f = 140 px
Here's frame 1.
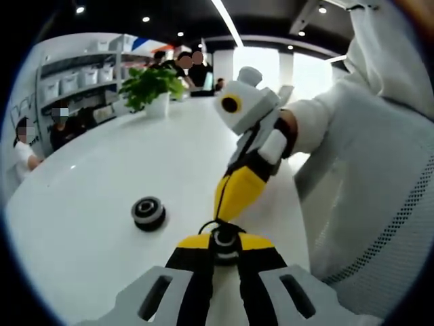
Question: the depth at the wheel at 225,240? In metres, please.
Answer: 0.117 meters.

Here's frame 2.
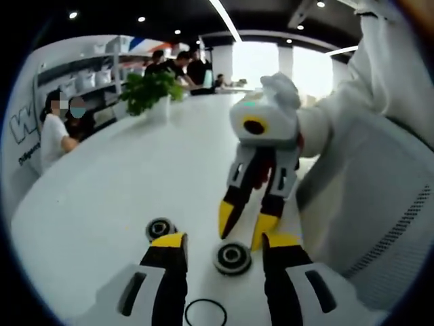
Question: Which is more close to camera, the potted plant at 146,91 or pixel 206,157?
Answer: Pixel 206,157.

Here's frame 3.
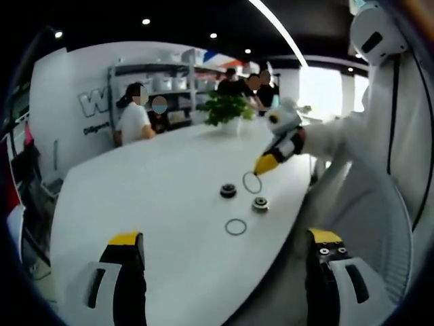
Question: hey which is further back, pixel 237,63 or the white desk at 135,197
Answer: Pixel 237,63.

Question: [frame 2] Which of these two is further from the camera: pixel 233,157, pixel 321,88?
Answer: Pixel 321,88.

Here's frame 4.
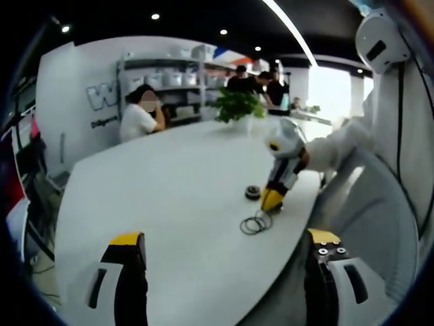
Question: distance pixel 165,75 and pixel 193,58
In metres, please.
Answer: 0.792 meters.

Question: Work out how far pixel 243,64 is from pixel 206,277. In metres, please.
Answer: 4.502 meters.

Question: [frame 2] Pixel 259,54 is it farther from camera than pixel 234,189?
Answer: Yes.

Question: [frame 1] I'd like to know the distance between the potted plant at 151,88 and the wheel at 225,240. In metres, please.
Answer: 0.713 meters.

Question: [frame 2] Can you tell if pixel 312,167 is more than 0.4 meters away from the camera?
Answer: No.

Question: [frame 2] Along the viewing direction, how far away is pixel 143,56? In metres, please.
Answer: 1.871 meters.

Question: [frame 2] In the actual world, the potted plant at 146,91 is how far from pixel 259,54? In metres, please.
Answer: 4.799 meters.

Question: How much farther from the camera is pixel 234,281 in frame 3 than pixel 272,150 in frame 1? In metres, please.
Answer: 0.051 meters.

